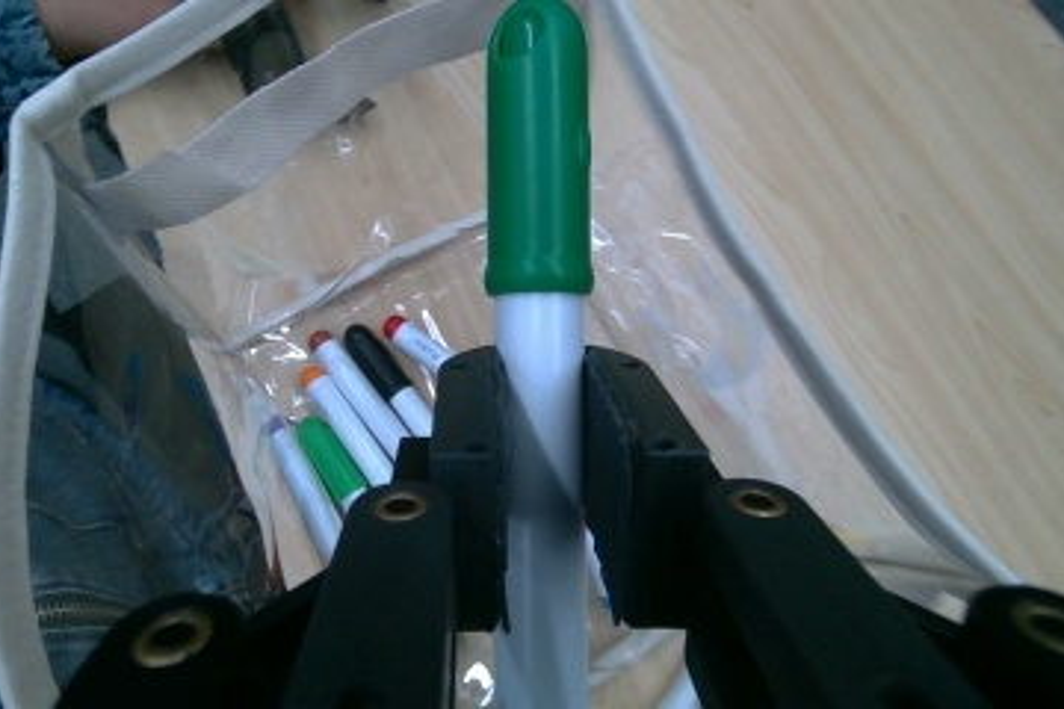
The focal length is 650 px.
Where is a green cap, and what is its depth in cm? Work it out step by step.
Position in the image: (539, 152)
Edge pixels: (489, 147), (589, 147)
Size in the image = 589 − 489 = 100 px
Actual size ≈ 1.7 cm
Depth = focal length × actual size ÷ size in the image = 650 × 1.7 ÷ 100 = 11.1 cm
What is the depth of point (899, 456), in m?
0.344
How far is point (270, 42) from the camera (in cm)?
36.8
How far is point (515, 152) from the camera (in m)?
0.109
